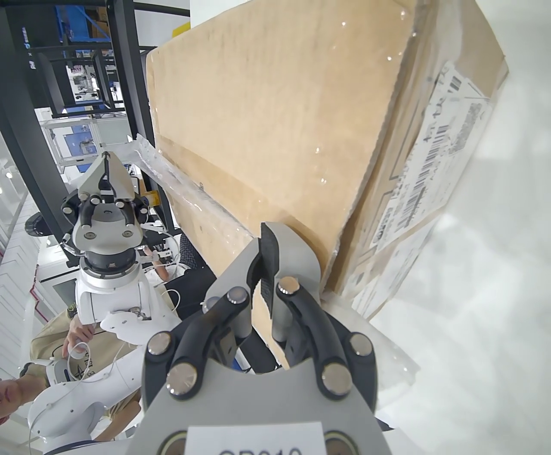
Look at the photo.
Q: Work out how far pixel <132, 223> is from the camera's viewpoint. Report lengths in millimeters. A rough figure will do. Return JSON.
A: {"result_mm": 251}
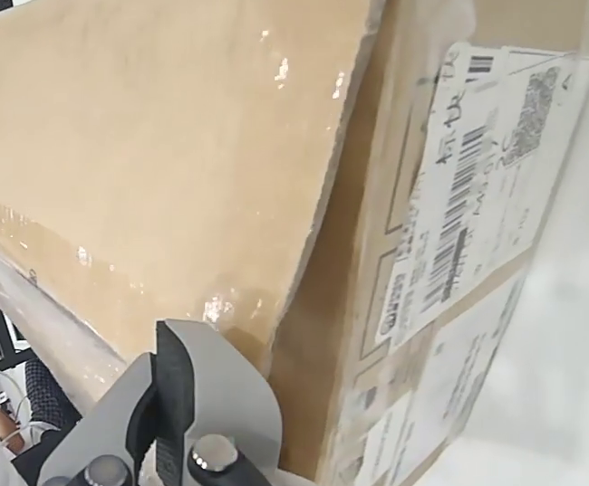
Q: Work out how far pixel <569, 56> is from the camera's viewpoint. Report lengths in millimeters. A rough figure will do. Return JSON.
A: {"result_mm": 182}
